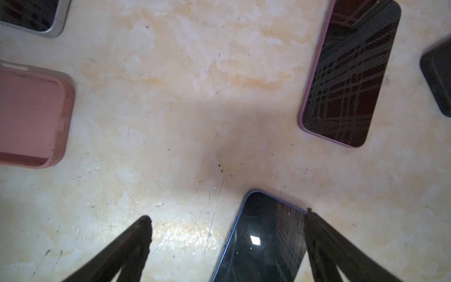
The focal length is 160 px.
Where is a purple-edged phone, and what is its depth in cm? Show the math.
Location: (349, 73)
Edges: (313, 57), (383, 77)
Apparent size = sqrt((383 - 313)^2 + (77 - 57)^2) = 73 px
True size ≈ 7.5 cm
Distance = focal length * true size / apparent size = 160 * 7.5 / 73 = 16.4 cm
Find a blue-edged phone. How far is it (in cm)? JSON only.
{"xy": [263, 239], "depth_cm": 14.3}
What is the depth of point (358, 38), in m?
0.16
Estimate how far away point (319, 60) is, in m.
0.15
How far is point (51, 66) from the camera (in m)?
0.14
